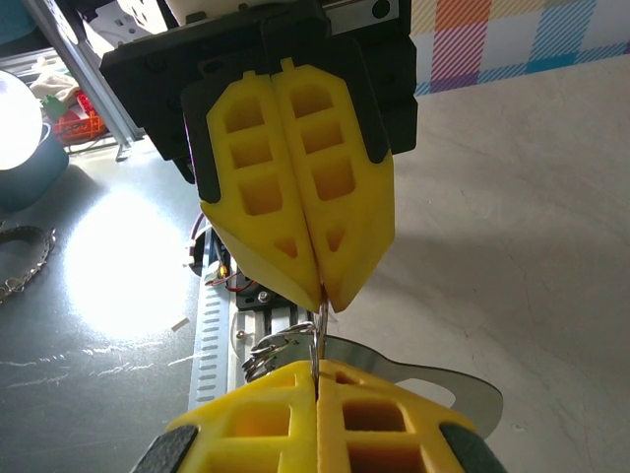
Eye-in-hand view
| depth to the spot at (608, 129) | 531mm. |
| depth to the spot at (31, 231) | 583mm. |
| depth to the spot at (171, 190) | 596mm. |
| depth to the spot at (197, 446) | 59mm. |
